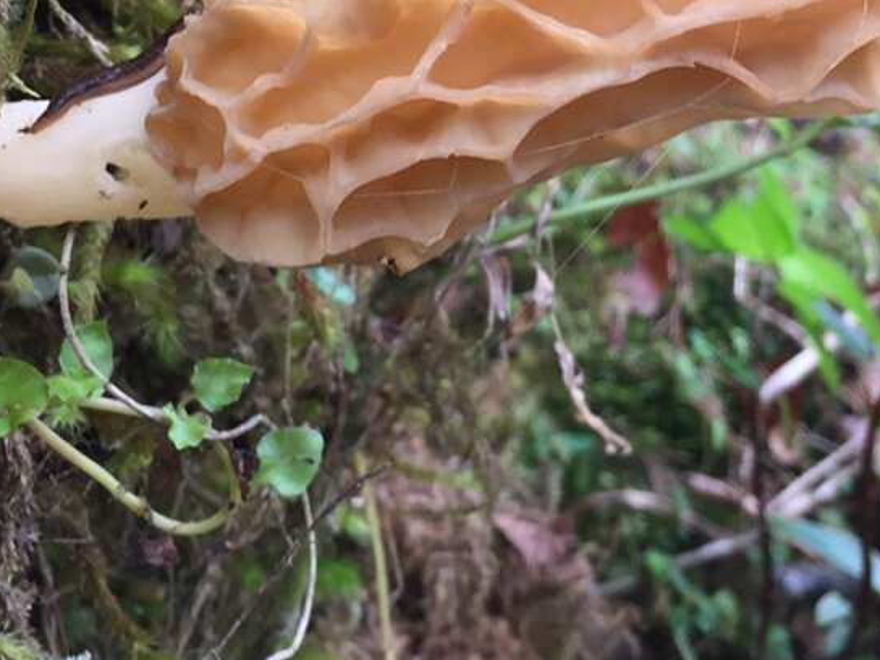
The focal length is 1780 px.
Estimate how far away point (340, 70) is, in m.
0.188
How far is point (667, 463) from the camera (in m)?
0.391
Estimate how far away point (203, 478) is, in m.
0.244
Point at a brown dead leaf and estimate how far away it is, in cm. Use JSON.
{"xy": [646, 262], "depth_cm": 38.1}
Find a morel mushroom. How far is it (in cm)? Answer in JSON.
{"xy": [494, 46], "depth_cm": 18.4}
